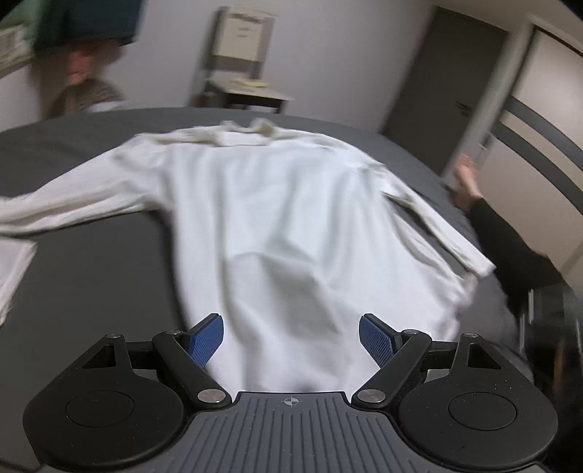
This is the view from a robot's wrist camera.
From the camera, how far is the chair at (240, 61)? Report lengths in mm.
1461 mm
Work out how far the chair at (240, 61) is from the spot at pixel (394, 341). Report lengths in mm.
1902 mm
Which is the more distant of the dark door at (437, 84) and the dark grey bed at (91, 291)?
The dark door
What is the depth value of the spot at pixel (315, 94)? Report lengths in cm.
196.6 cm
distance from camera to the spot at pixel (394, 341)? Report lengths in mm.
98 mm
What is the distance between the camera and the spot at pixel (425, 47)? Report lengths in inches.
78.5 in
